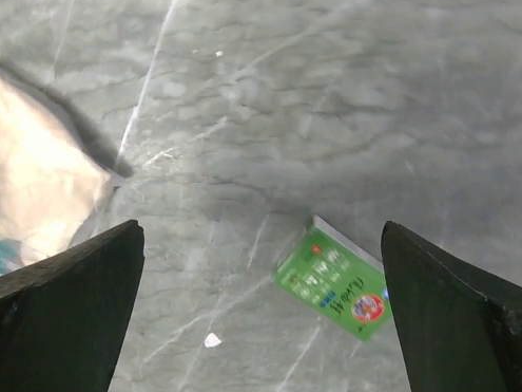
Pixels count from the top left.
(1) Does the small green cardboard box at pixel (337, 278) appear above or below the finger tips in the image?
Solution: Below.
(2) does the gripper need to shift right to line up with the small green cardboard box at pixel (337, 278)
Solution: Yep.
